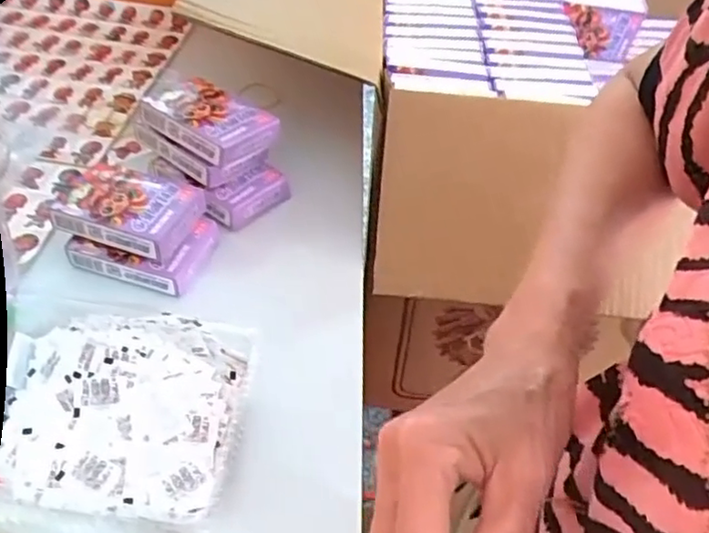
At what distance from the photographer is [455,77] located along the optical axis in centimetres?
58.0

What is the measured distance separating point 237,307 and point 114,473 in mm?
160

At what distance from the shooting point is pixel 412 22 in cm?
64.4

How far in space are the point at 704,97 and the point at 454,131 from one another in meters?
0.264

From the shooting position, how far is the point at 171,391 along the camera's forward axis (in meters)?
0.388

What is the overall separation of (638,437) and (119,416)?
28.6 centimetres

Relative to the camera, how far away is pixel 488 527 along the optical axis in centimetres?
23.3

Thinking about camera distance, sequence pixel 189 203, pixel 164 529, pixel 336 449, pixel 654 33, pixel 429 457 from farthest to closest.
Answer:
pixel 654 33 > pixel 189 203 > pixel 336 449 > pixel 164 529 > pixel 429 457

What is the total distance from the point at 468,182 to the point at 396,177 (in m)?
0.060

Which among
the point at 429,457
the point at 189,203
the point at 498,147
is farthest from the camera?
the point at 498,147

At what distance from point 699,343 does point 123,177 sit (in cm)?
40.9

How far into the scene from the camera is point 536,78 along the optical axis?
590mm

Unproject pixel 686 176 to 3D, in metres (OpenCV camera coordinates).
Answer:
(0.170, -0.046, 0.326)

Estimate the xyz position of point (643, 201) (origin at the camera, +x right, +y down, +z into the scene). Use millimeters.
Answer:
(156, -35, 344)

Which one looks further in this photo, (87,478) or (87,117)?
(87,117)

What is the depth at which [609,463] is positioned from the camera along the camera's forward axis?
0.832 feet

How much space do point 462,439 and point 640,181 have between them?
189mm

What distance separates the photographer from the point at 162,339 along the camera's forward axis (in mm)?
392

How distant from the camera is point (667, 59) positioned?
0.326 m

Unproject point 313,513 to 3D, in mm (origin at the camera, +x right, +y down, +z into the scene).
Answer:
(-26, 153, 397)

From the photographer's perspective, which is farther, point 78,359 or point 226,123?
point 226,123

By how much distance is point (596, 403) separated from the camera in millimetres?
353

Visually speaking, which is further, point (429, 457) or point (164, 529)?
point (164, 529)
